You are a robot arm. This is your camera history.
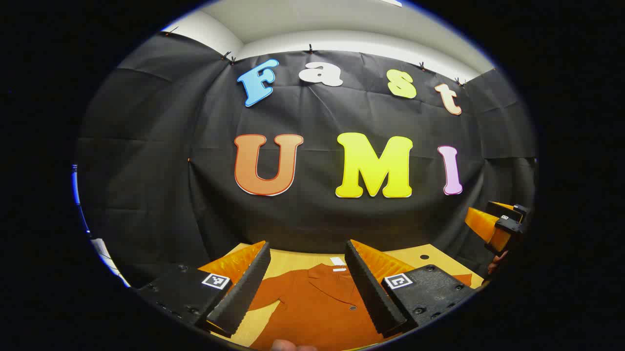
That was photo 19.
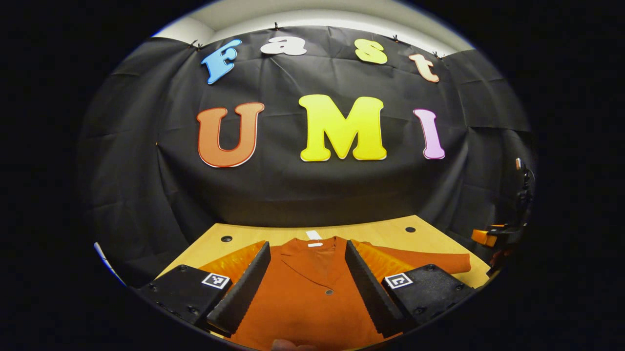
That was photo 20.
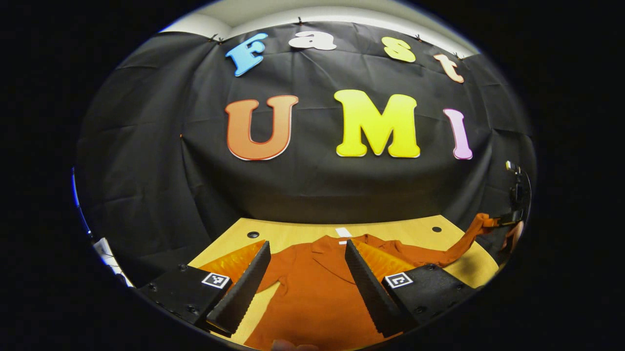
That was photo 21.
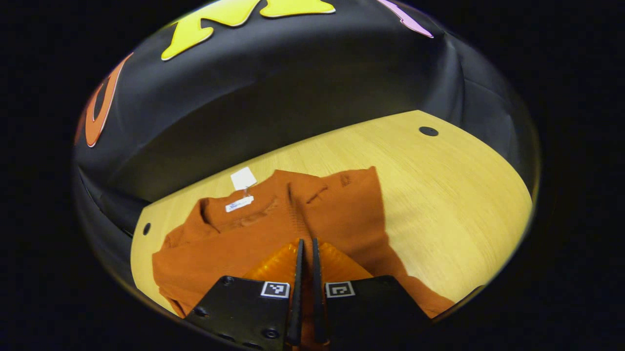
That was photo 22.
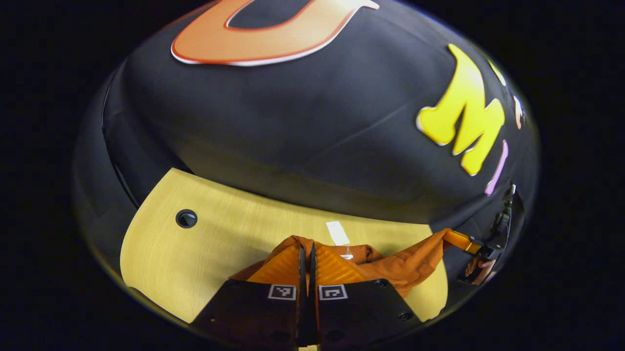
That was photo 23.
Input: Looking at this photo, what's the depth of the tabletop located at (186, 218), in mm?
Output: Approx. 241 mm
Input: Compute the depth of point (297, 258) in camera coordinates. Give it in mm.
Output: Approx. 102 mm
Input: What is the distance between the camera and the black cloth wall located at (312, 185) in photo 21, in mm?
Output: Approx. 599 mm
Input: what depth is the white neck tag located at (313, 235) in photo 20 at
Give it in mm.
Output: Approx. 612 mm
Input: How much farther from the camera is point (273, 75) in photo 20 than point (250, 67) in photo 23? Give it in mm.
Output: 395 mm
